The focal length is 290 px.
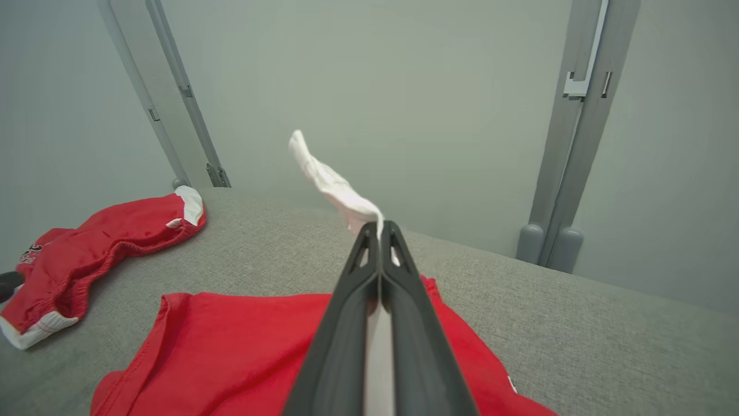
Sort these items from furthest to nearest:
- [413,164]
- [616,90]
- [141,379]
[413,164], [616,90], [141,379]

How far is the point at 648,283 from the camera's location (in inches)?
17.72

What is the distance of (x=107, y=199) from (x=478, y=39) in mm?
855

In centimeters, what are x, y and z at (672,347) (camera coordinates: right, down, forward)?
(20.4, 9.5, 18.0)

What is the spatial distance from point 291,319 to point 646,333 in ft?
0.835

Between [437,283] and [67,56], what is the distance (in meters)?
0.850

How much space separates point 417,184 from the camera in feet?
1.876

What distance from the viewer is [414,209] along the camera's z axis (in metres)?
0.608

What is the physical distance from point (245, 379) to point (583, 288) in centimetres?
26.0

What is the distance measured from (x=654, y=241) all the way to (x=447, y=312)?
42.5cm

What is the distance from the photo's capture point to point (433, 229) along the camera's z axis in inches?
24.14

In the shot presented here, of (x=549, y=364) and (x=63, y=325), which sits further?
(x=63, y=325)

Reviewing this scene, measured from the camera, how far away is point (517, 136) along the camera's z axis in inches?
17.43

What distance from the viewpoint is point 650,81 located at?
1.098 ft

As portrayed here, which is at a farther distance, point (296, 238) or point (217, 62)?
point (217, 62)

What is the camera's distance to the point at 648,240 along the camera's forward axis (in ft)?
1.375

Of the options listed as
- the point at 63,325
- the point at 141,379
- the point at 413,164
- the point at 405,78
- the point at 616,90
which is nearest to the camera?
the point at 141,379

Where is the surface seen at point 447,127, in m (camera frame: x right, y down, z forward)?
(0.133, -0.135, 0.488)

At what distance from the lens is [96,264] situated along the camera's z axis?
0.923 feet

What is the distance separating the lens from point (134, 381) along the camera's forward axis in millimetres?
170

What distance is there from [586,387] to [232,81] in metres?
0.795

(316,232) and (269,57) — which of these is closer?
(316,232)

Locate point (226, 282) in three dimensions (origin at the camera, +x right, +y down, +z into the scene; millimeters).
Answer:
(-135, 72, 266)
